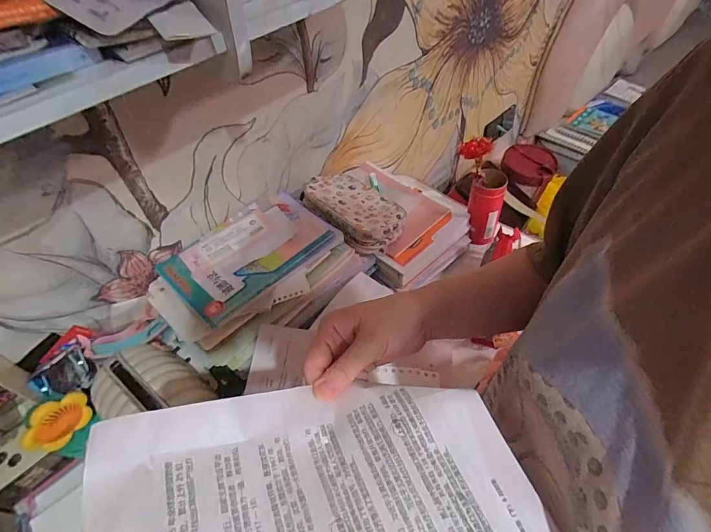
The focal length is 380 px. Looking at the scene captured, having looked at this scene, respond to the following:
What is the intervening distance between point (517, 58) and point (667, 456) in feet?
4.224

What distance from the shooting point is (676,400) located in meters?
0.190

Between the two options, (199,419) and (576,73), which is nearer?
(199,419)

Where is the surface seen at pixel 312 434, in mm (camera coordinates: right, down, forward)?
(-32, 125, 283)

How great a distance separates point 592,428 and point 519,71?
1.307 metres

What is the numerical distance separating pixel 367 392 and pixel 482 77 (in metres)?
1.090

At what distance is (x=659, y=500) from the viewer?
186 mm

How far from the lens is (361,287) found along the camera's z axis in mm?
674

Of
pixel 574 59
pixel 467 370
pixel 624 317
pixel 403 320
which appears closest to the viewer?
pixel 624 317

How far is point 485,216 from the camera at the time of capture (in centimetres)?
77.7

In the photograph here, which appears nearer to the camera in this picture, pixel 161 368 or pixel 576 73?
pixel 161 368

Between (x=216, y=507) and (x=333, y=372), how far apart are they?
0.118m

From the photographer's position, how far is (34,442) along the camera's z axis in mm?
491

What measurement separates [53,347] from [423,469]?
0.647 m

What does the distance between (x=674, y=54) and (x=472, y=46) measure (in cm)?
156.5

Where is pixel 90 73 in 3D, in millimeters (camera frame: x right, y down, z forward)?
(-256, -187, 371)

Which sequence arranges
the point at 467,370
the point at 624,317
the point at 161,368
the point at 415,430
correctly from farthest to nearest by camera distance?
1. the point at 467,370
2. the point at 161,368
3. the point at 415,430
4. the point at 624,317

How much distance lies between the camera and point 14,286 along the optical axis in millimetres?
540

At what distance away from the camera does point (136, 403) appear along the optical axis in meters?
0.526

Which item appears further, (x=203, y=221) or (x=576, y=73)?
(x=576, y=73)

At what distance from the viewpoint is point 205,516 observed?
0.226 m

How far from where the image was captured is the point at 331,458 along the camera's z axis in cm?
27.5

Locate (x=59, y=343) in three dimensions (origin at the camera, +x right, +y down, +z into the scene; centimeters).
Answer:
(-48.4, 12.6, 62.8)
